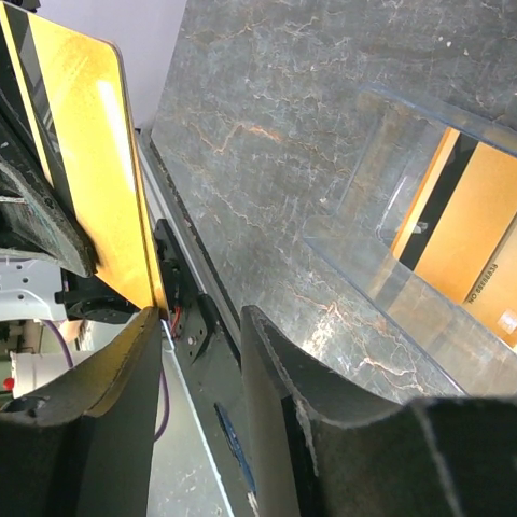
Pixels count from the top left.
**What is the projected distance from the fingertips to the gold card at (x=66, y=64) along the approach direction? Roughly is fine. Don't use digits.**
Twenty-three millimetres.

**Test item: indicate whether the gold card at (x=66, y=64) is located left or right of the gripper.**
Left.

